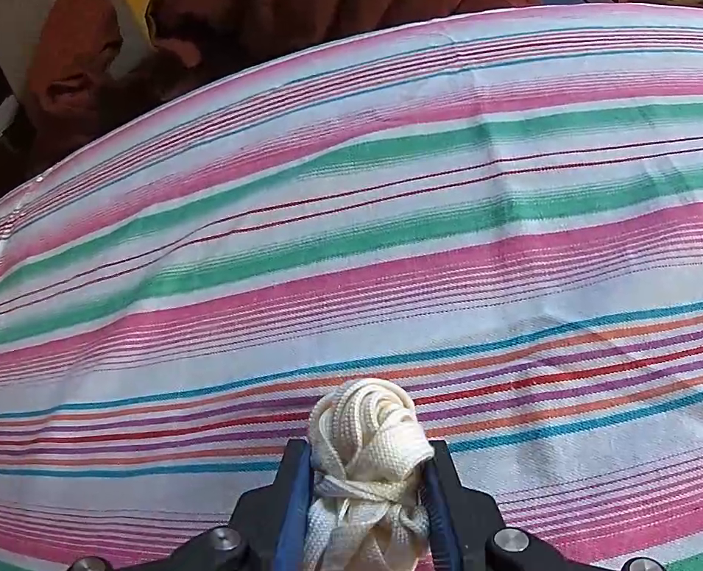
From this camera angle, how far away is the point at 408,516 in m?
0.099

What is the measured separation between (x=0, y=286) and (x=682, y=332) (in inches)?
15.23

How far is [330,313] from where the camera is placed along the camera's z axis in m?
0.160

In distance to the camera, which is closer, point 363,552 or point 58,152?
point 363,552

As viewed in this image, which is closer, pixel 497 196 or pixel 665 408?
pixel 665 408

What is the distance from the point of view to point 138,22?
0.675 m

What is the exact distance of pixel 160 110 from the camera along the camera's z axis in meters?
0.298

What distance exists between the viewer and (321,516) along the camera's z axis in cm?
9.9

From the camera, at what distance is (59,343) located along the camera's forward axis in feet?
0.655

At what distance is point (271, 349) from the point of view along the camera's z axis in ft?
0.522

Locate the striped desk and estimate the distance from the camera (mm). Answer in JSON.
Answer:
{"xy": [515, 233], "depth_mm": 155}

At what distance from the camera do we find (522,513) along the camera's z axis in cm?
10.8

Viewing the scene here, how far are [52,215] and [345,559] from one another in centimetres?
30.2

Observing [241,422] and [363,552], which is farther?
[241,422]

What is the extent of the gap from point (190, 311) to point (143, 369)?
0.032 metres

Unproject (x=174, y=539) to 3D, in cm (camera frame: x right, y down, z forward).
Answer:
(-6.3, 8.6, 13.0)

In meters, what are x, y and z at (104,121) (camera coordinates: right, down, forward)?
(-0.331, -0.228, 0.517)

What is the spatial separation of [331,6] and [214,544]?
418mm
